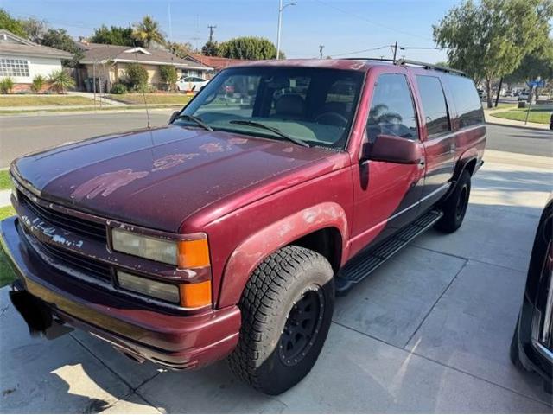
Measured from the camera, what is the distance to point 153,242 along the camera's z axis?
184 cm

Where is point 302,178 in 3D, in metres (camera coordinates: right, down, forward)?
(0.14, -0.16, 2.32)

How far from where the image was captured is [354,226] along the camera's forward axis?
290cm

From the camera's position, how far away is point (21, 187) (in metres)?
2.51

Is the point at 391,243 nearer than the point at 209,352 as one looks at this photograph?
No

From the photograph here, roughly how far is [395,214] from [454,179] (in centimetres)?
173

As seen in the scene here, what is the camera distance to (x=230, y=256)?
1937 millimetres

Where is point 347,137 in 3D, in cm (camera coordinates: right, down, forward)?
(47, -46, 278)

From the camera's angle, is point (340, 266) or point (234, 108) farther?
point (234, 108)

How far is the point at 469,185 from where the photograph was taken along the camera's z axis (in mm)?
5449

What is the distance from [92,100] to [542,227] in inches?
1234

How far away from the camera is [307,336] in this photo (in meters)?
2.62

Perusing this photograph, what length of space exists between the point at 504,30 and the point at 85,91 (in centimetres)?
3776

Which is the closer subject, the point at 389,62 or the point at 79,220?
the point at 79,220

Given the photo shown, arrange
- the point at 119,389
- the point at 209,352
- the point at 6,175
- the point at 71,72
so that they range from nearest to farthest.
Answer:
the point at 209,352 → the point at 119,389 → the point at 6,175 → the point at 71,72

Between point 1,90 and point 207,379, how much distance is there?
116 ft

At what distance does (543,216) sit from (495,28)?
127 ft

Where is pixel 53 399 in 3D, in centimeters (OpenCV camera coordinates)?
(-126, 109, 239)

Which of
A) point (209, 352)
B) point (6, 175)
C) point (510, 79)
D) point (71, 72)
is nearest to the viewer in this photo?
point (209, 352)

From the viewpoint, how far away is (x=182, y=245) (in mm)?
1785

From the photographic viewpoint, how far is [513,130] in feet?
74.3

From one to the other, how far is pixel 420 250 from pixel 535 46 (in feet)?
135

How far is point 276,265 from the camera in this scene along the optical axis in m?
2.19
